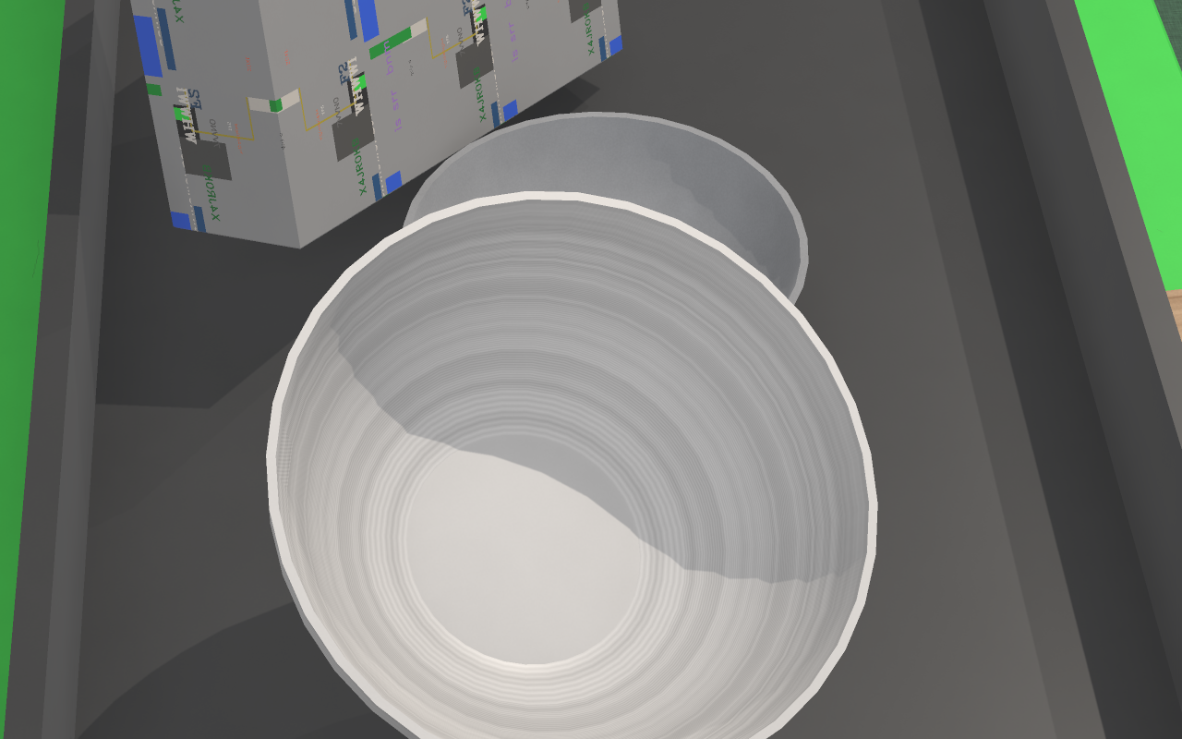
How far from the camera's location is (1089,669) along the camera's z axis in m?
0.995

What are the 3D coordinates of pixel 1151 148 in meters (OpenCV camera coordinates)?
(0.235, -0.093, 1.200)

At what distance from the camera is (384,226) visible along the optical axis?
1146 mm

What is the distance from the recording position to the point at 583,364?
981 millimetres

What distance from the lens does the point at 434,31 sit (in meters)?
1.090

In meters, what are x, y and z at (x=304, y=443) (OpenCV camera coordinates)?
(-0.092, 0.024, 0.920)

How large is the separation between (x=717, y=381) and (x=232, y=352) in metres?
0.217

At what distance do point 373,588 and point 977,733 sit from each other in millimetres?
212

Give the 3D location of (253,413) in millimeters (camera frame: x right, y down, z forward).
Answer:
(-126, 16, 1071)

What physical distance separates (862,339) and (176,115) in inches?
10.84

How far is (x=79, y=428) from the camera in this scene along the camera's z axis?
101.5 cm

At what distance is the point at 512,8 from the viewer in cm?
113.0

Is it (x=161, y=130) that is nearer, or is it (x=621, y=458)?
(x=621, y=458)

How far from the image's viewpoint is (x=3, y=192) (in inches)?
45.72

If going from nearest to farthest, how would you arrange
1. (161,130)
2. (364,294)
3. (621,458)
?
(364,294) < (621,458) < (161,130)

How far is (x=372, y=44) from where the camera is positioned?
1.059 m

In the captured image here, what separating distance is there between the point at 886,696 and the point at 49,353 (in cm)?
31.2

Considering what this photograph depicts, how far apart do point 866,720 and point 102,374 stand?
12.64 inches

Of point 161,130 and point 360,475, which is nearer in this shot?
point 360,475

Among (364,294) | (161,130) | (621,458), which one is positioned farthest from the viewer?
(161,130)

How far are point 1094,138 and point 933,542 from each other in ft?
0.564

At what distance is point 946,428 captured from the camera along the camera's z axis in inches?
42.33
